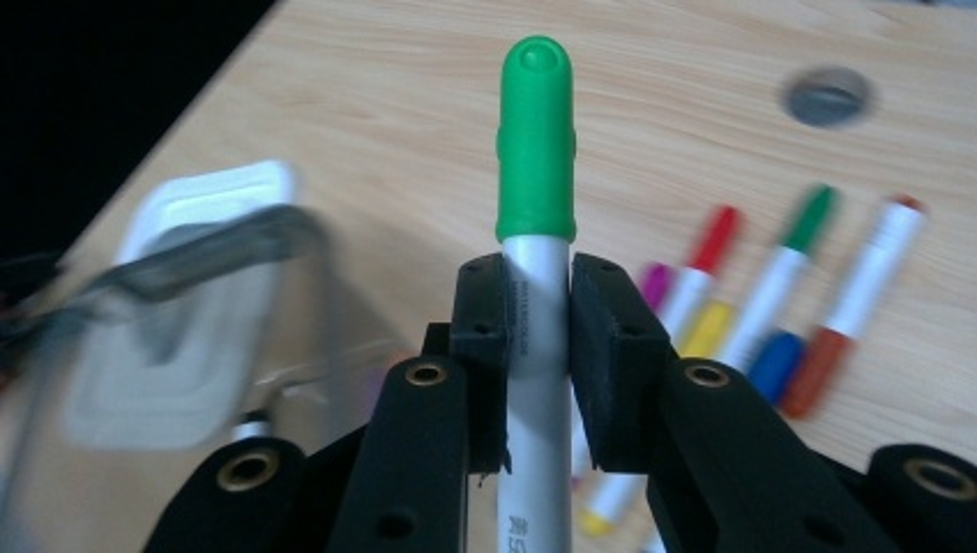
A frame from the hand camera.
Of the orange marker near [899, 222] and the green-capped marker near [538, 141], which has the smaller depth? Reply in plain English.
The green-capped marker, by the look of it.
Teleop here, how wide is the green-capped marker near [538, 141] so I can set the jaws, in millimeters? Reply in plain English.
Somewhere near 16 millimeters.
